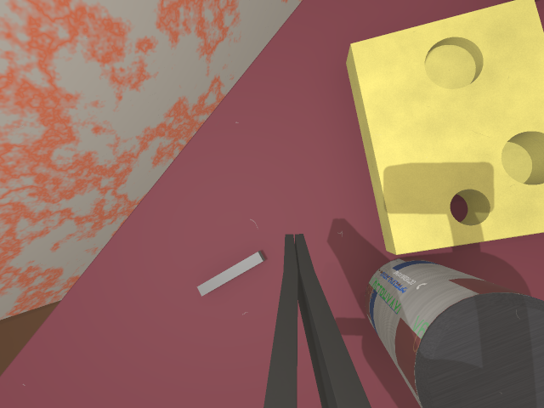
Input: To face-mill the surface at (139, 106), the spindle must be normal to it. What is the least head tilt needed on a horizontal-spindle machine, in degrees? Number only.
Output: 0
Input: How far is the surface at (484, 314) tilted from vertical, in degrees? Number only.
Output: 90
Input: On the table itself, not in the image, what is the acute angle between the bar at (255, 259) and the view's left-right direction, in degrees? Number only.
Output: 30
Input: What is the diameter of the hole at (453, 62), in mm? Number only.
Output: 41
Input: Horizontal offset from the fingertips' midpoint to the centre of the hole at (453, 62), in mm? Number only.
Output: 178
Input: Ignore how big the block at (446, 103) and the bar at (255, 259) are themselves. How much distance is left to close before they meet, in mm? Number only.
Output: 104
